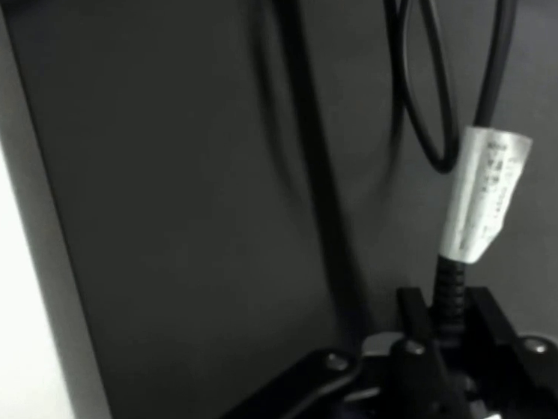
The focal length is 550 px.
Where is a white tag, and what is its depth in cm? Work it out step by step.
Location: (495, 151)
Endpoints: (467, 262), (500, 131)
Size in the image = sqrt((500 - 467)**2 + (262 - 131)**2) = 135 px
Real size ~ 3.7 cm
Distance = focal length * real size / size in the image = 550 * 3.7 / 135 = 15.1 cm
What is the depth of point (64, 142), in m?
0.16
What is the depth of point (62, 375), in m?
0.17
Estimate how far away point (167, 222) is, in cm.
16.8
